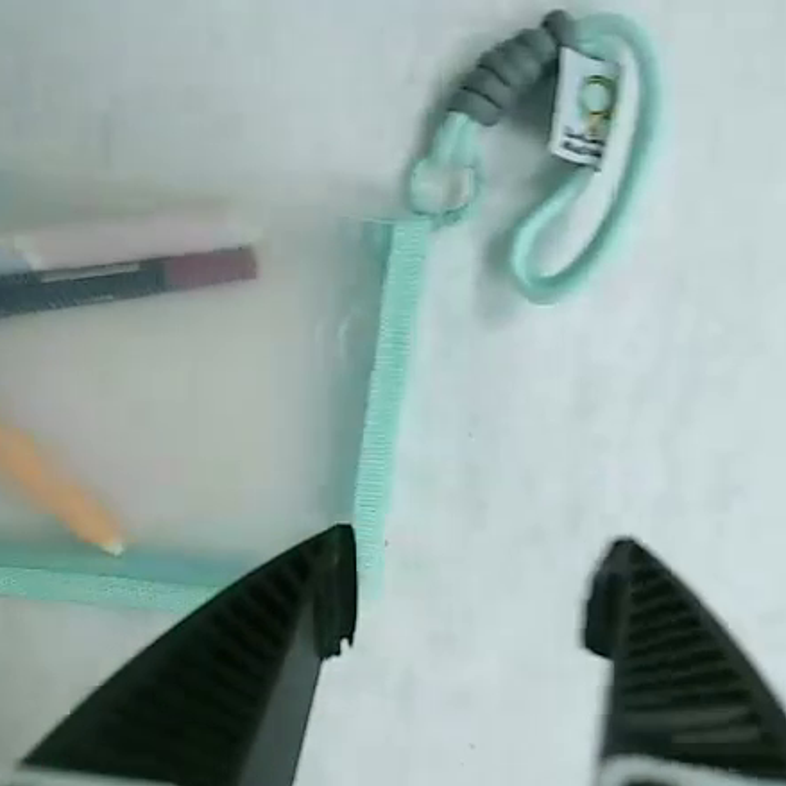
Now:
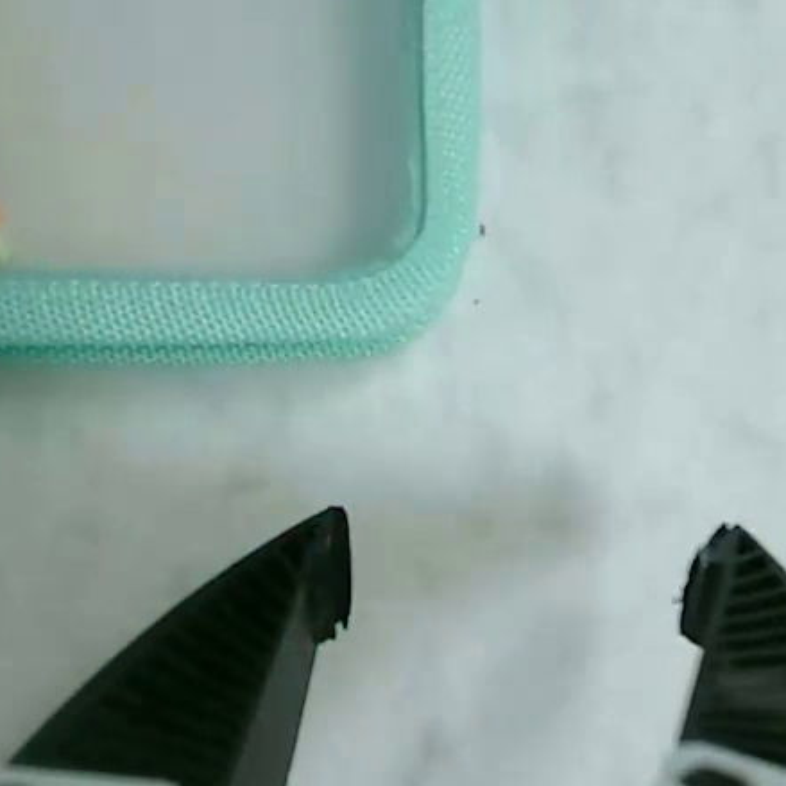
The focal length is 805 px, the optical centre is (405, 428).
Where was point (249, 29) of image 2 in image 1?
[261, 347]
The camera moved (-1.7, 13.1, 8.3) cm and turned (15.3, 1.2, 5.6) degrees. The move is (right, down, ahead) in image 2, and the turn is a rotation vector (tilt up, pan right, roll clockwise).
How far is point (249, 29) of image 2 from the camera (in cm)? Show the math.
Match in image 1: (261, 347)
Lens distortion: small
With the camera's turn undone = (261, 347) rotated by (-15.3, -1.2, -5.6) degrees = (245, 579)
Disparity in y = 579 - 29 = 550 px
Pixels from centre = 579 - 428 = 151 px
Depth = (focal length × move down - pixels from centre × move ahead) / disparity = (805 × 13.1 - 151 × 8.3) / 550 = (10545.5 - 1253.3) / 550 = 9292.2 / 550 = 16.9 cm
